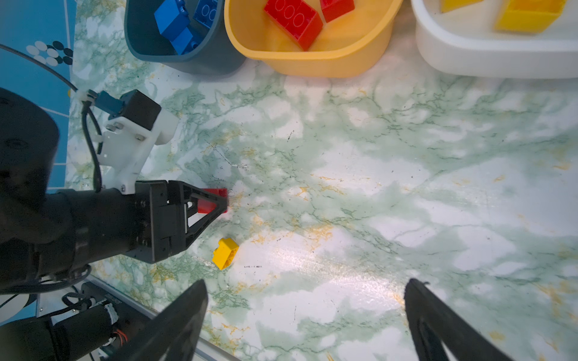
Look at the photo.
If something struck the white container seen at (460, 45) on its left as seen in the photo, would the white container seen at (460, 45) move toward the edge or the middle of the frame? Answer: The edge
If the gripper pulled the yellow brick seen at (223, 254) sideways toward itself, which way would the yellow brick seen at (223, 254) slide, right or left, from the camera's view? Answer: Right
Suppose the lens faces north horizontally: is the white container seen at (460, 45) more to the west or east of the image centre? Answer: East
